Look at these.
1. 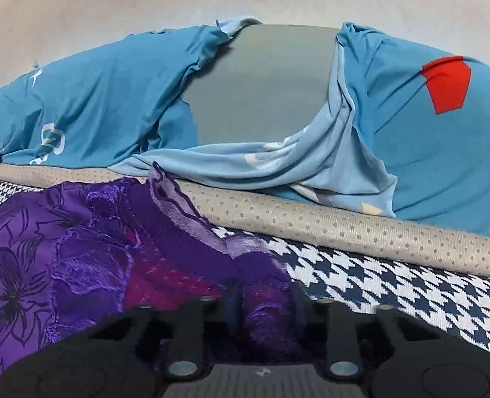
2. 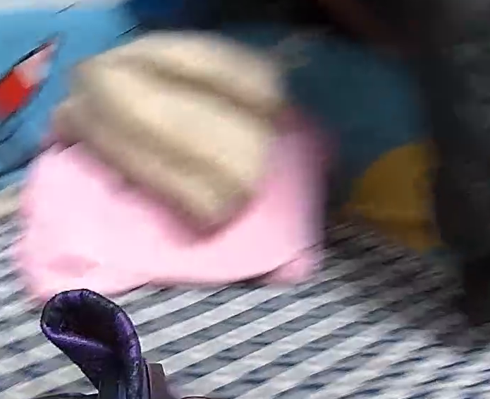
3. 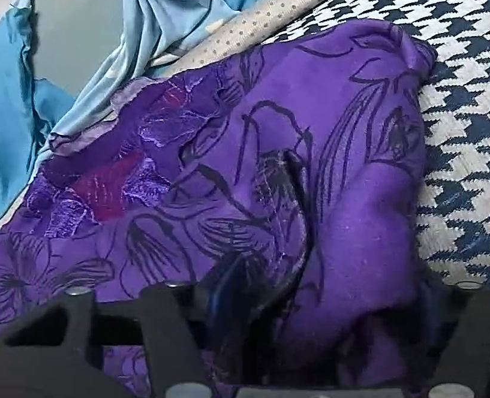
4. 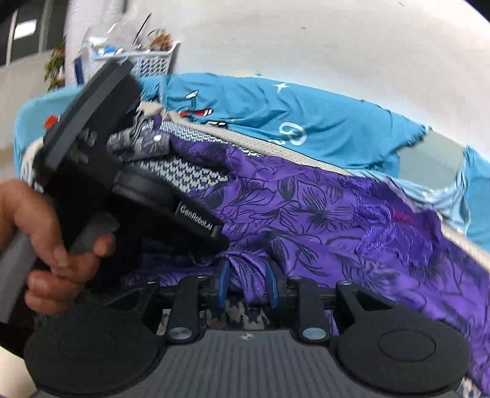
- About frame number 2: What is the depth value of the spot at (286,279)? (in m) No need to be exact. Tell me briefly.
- Close to 0.36 meters.
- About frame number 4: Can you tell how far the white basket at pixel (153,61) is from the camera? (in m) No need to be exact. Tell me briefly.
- Close to 0.75 meters.
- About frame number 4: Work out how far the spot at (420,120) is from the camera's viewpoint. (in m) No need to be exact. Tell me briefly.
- About 0.37 meters.
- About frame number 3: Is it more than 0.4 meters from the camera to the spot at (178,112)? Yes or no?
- no
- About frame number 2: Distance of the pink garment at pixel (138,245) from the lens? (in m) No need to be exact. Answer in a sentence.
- The depth is 0.34 meters.
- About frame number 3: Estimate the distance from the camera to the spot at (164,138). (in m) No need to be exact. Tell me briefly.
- Depth: 0.27 meters.
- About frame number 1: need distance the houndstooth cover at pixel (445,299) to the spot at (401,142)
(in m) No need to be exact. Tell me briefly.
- Close to 0.13 meters.
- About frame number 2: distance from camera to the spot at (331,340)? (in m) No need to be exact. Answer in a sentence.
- It's 0.31 meters away.
